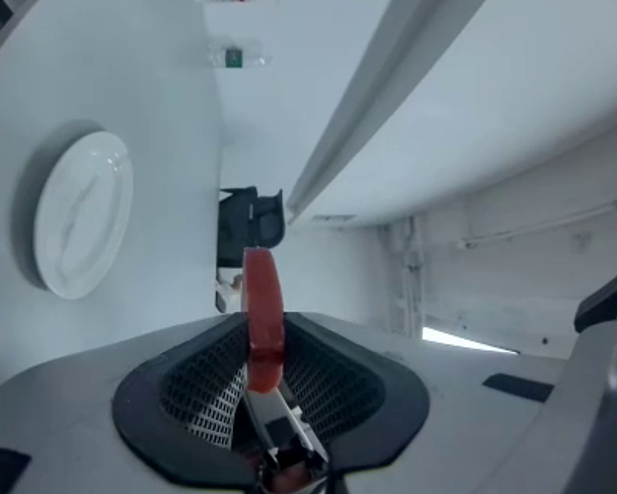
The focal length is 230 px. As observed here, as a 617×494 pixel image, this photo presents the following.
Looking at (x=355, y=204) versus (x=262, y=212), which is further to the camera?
(x=355, y=204)

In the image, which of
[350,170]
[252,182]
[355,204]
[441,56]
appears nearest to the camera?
[441,56]

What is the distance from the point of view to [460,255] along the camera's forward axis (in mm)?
2629

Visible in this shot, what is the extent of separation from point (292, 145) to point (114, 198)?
52.81 inches

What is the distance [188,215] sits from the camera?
526 mm

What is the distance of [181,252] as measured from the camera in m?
0.480

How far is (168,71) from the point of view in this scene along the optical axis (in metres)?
0.297

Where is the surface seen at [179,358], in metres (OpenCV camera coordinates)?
(-0.039, 0.038, 0.066)

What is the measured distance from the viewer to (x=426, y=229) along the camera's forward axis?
305.0 cm

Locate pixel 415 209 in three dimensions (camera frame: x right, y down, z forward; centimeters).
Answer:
(132.5, -42.7, 281.2)

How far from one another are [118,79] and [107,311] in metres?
0.274

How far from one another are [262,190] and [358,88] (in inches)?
60.83

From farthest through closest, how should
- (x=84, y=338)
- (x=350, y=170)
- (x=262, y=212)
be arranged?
1. (x=350, y=170)
2. (x=262, y=212)
3. (x=84, y=338)

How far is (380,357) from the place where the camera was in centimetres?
7.6

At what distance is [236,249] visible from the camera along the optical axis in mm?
1101

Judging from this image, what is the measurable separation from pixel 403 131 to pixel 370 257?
10.580ft

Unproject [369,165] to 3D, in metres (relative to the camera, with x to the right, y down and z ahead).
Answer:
(0.395, -0.495, 1.415)

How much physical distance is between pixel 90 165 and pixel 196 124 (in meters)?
0.471

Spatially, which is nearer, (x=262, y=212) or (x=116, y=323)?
(x=116, y=323)

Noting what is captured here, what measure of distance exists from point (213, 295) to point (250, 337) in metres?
0.926

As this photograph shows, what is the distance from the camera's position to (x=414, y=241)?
10.941 feet

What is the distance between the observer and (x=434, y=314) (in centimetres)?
313.1

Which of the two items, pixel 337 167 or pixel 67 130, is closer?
pixel 67 130
